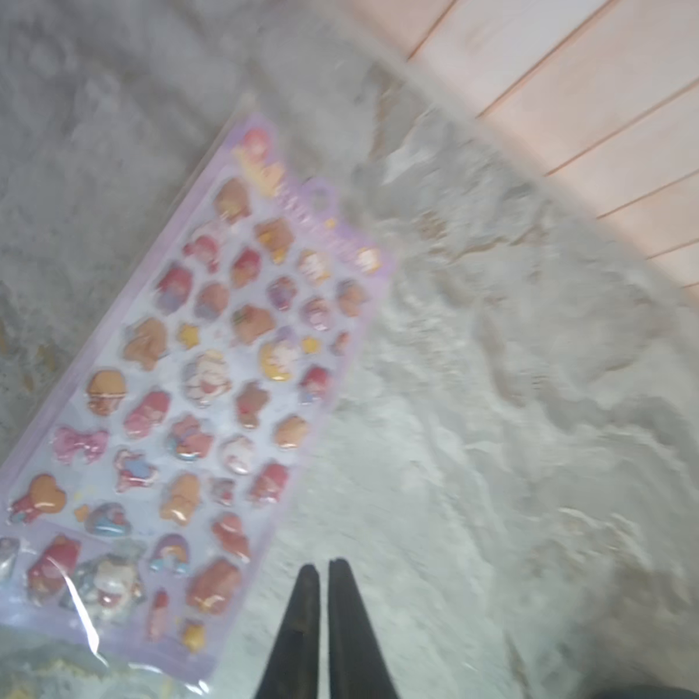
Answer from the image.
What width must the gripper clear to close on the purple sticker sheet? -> 0.096 m
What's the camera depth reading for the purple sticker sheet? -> 0.137 m
